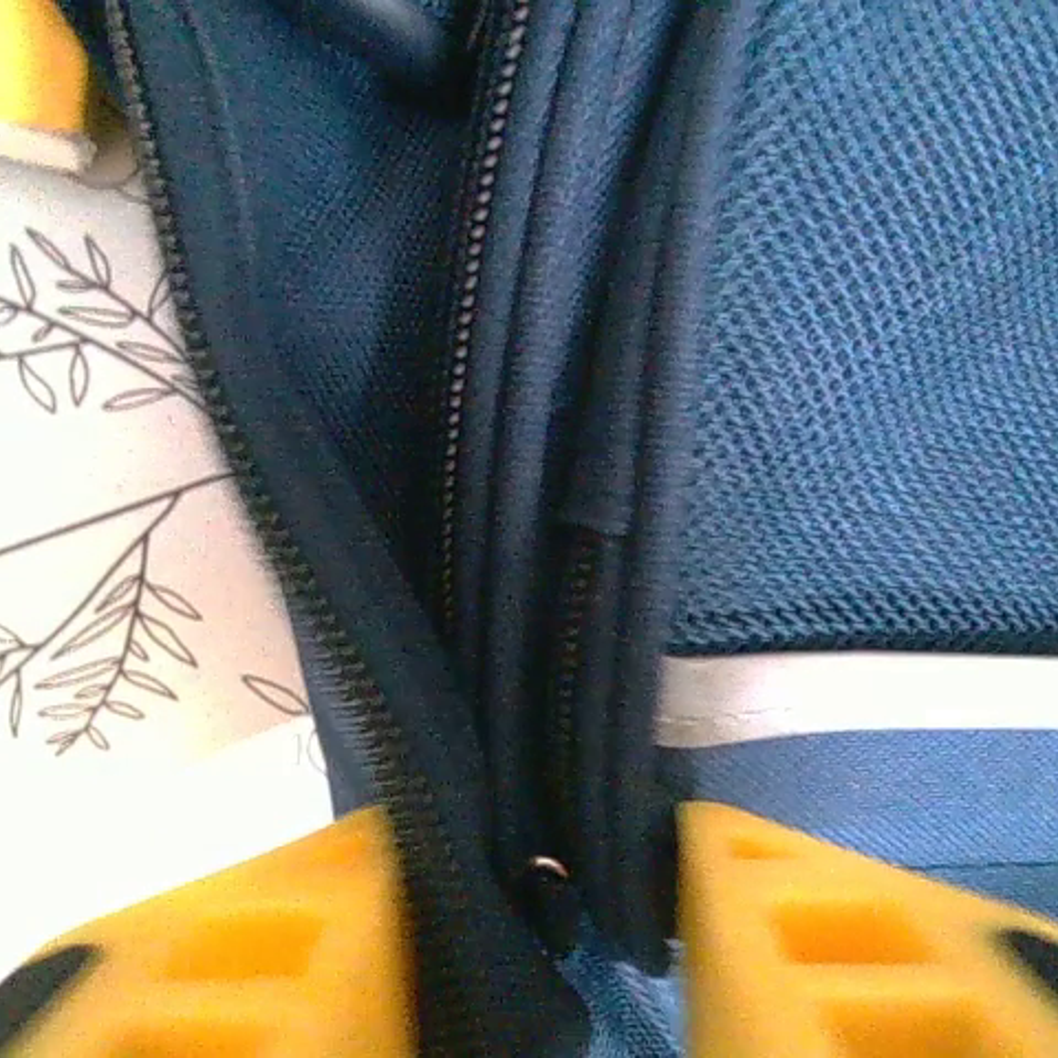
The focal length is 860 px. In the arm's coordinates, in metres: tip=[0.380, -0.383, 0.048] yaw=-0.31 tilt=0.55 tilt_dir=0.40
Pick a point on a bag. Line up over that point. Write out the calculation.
Bag: at (631, 331)
Spot straight below the gripper: (543, 843)
Error right in the image ≈ 0.008 m
Error up in the image ≈ 0.055 m
Image right, in the arm's axes = (cos(yaw), sin(yaw)) = (cos(-0.31), sin(-0.31)) = (0.952, -0.305)
Image up, in the arm's axes = (-sin(yaw), cos(yaw)) = (0.305, 0.952)
Move = error right * image right + error up * image up = 0.008 * (0.952, -0.305) + 0.055 * (0.305, 0.952) = (0.024, 0.050) m
New position = tip + move = (0.380, -0.383) + (0.024, 0.050) = (0.404, -0.333) m
Length of the move = sqrt(0.024^2 + 0.050^2) = 0.055 m
Lined up to begin with (within 0.02 m)? 0.055 >= 0.02, so no
